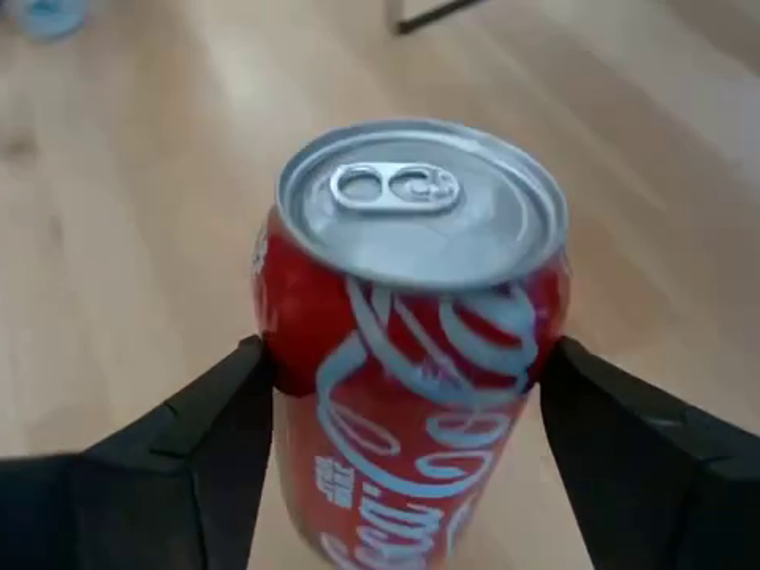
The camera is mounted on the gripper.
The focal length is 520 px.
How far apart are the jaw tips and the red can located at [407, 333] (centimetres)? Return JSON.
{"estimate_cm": 3.1}
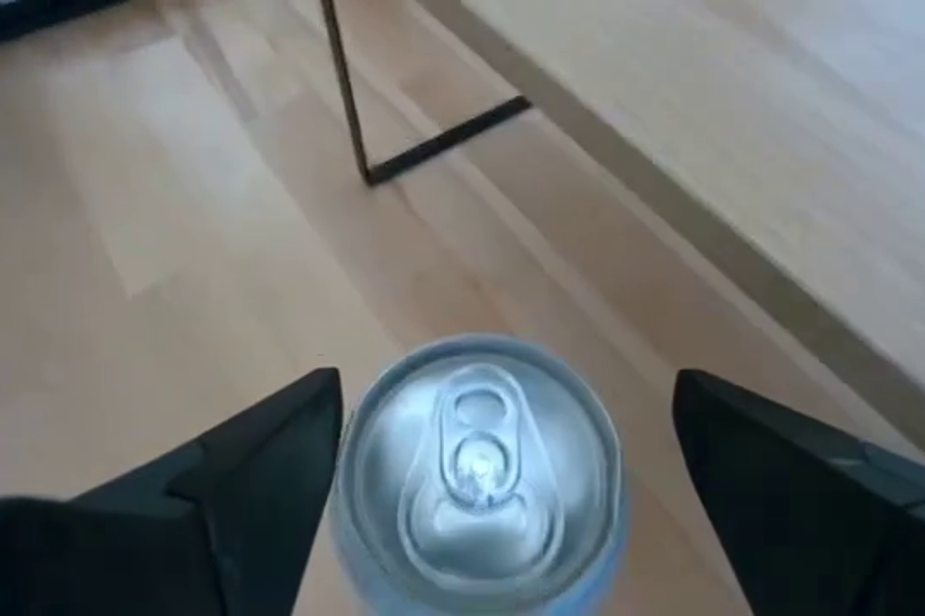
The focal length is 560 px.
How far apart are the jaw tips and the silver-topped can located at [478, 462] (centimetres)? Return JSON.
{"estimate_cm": 1.3}
